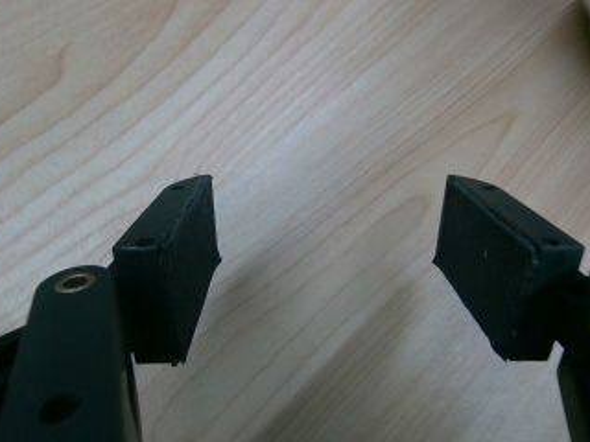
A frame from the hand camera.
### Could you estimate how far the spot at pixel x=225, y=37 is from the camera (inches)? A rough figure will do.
6 inches

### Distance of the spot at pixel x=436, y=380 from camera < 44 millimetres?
no

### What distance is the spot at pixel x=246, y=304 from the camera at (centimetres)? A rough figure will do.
11 centimetres

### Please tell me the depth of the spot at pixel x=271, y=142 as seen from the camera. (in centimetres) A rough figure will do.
13 centimetres

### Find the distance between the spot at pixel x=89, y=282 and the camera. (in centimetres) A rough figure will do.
7 centimetres

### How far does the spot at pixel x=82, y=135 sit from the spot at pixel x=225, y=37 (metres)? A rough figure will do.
0.06 metres

